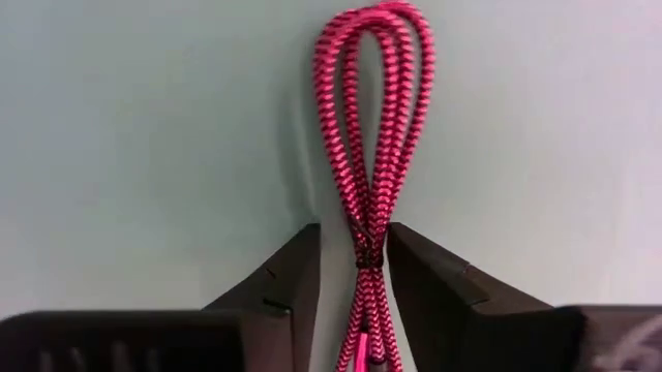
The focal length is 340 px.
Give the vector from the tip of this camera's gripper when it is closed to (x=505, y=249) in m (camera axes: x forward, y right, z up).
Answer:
(0.015, 0.053, -0.005)

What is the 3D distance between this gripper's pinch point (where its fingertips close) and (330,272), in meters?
0.017

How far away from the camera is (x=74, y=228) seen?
10.0cm

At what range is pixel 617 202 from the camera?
0.410 feet

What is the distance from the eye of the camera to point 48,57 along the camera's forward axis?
8.7cm

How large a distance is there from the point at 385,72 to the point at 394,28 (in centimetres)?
1.2

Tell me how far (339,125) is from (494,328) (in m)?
0.067

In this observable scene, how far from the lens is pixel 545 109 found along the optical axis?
0.361 feet

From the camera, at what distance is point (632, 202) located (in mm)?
126

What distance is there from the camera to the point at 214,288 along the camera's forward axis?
4.43 inches

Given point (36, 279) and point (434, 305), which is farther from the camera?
point (36, 279)

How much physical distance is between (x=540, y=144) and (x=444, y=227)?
43mm

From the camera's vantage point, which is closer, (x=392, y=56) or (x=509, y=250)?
(x=392, y=56)

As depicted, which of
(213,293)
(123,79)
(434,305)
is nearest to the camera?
(434,305)

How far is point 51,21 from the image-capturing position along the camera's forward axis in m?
0.085

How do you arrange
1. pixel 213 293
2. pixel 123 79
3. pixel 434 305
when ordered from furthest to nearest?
pixel 213 293 → pixel 123 79 → pixel 434 305

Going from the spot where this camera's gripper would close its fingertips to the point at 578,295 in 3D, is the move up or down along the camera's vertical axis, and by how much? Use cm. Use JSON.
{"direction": "down", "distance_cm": 2.5}

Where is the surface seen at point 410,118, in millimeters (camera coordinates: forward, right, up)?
(102, 23, 20)

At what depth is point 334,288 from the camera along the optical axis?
0.387 ft

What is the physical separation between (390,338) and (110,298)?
0.092 metres

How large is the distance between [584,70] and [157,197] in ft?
0.458

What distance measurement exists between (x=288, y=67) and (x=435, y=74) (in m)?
0.044

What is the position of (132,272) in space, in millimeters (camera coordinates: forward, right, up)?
(107, -63, -27)

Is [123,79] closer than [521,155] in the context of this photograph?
Yes

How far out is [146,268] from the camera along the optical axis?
10.7 cm

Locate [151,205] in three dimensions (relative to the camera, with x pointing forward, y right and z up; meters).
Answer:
(0.102, -0.054, -0.006)

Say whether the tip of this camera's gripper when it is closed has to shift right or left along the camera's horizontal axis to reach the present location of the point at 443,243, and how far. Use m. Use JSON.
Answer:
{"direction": "right", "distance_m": 0.029}
